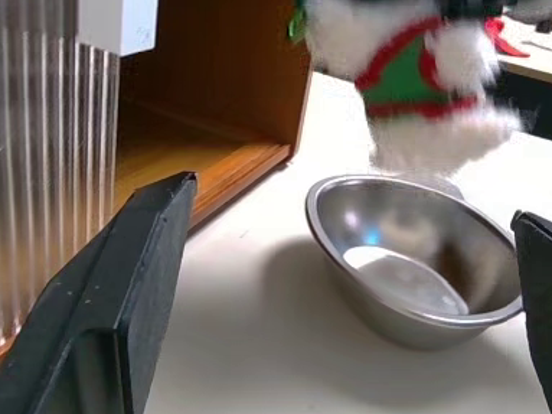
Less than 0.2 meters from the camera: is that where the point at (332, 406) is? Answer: No.
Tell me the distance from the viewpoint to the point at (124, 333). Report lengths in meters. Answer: Relative to the camera, the point at (124, 333) sits at a depth of 0.070 meters.
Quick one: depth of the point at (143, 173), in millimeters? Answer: The point at (143, 173) is at a depth of 387 millimeters.
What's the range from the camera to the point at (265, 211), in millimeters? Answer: The distance between the lens and the point at (265, 211) is 402 millimeters.
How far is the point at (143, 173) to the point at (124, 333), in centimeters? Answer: A straight line from the point at (143, 173) to the point at (124, 333) would be 32.7 centimeters long.
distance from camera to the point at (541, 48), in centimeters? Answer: The point at (541, 48) is at a depth of 112.2 centimeters.
